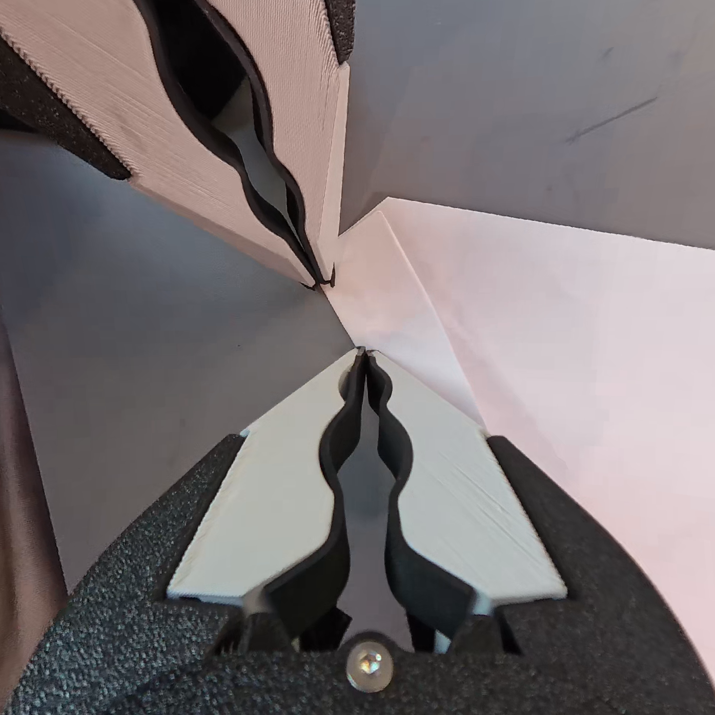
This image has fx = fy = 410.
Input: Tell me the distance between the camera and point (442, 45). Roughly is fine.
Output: approx. 6 inches
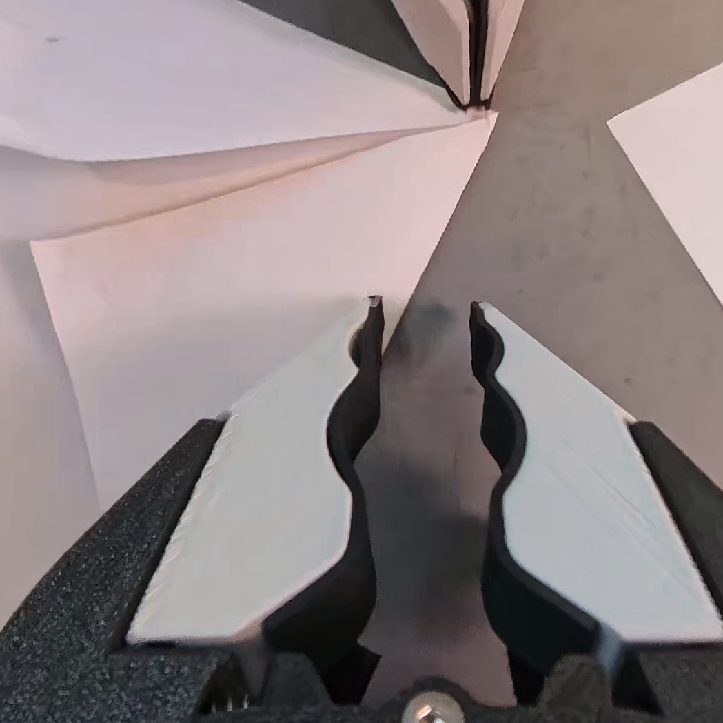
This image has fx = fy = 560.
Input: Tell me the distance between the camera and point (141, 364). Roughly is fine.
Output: approx. 7 inches
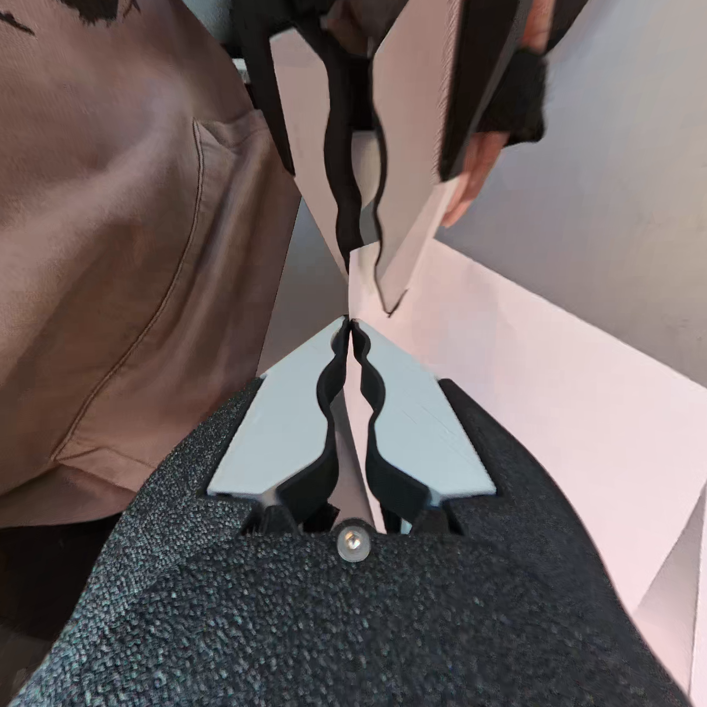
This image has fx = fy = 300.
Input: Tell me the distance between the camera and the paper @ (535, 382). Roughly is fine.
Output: approx. 7 inches
